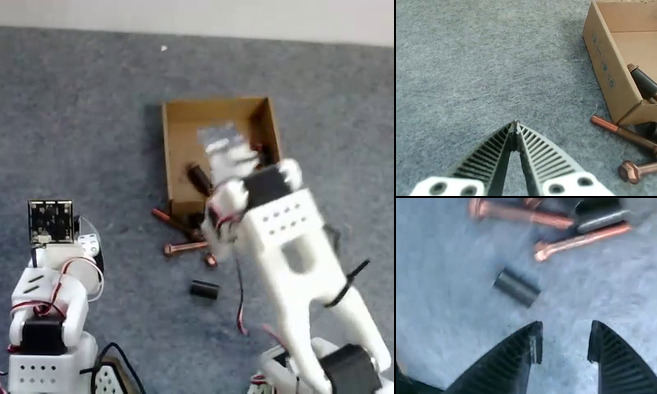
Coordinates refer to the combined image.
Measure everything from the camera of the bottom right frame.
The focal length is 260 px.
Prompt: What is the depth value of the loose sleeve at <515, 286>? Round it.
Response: about 20 centimeters

